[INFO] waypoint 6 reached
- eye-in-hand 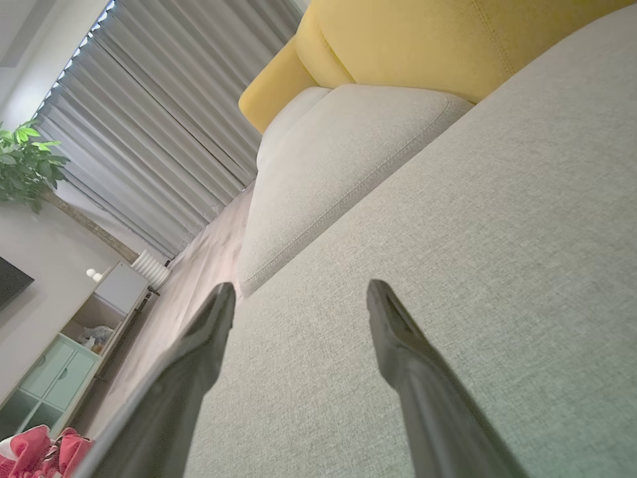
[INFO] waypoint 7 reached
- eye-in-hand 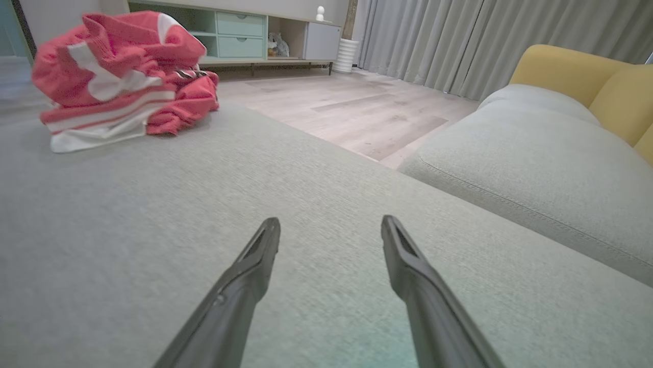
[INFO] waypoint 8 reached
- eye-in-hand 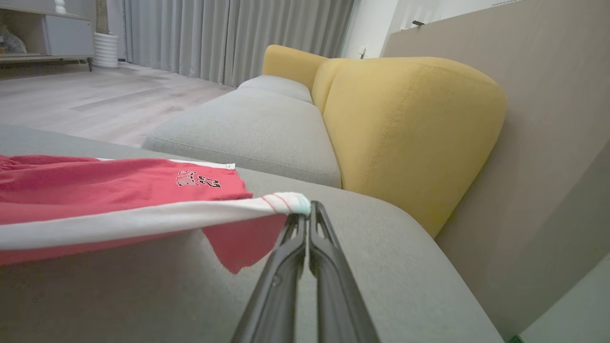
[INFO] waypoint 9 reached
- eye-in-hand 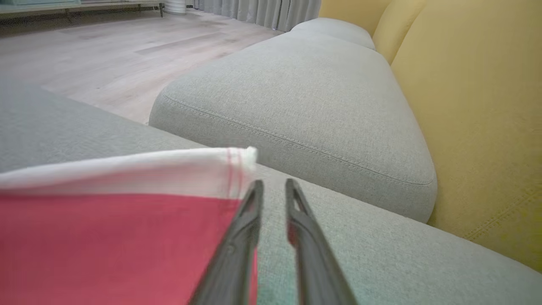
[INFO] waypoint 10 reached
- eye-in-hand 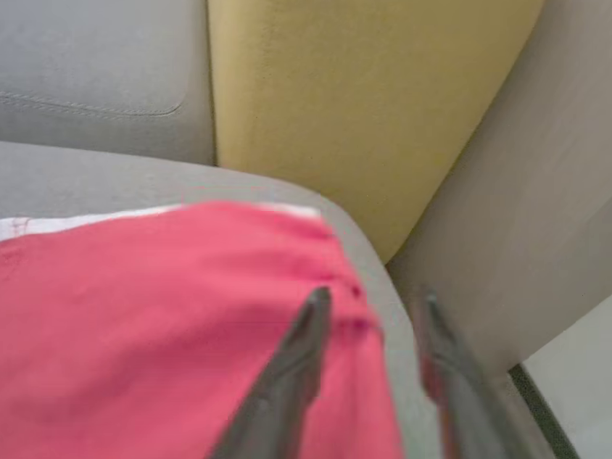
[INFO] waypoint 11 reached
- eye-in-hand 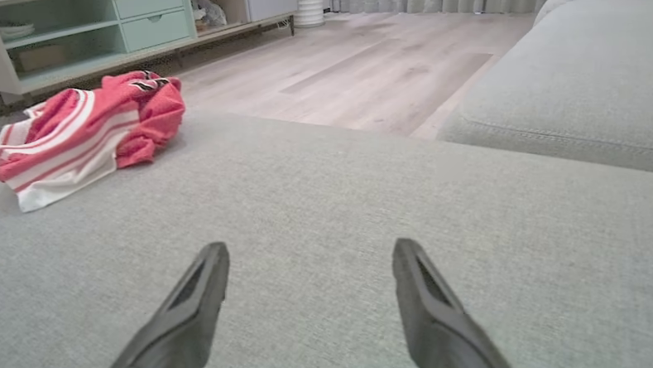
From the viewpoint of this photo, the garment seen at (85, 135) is 0.3 m away.
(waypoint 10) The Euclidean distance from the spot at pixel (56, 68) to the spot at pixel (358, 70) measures 0.3 m.
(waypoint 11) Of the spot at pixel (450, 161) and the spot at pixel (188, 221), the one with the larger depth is the spot at pixel (450, 161).
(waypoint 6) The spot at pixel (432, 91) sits 0.6 m from the camera.
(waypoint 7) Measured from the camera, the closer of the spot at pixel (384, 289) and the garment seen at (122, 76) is the spot at pixel (384, 289).
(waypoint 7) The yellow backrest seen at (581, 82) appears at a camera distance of 1.8 m.
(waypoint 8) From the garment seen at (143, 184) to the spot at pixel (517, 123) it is 0.8 m.
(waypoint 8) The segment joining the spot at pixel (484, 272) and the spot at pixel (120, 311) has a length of 0.7 m.
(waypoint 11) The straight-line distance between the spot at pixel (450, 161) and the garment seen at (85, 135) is 0.3 m.
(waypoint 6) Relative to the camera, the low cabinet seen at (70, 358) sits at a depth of 1.9 m.
